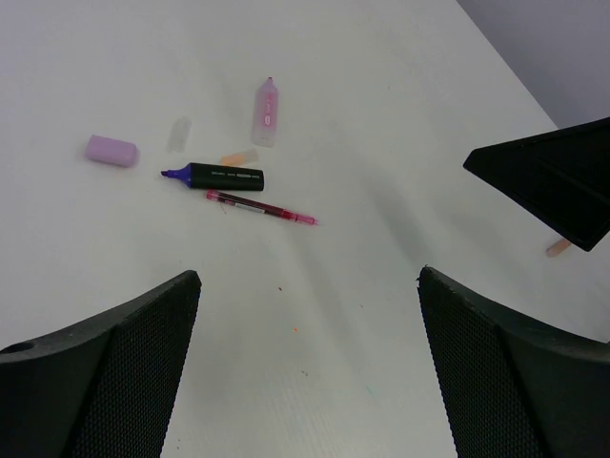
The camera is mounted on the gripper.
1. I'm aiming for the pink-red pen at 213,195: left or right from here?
left
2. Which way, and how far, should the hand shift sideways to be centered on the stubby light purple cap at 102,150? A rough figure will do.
left by 191 mm
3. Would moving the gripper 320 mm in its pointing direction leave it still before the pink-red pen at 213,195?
no
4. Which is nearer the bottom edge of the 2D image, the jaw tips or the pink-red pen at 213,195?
the jaw tips
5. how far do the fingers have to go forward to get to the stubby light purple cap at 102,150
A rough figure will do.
196 mm
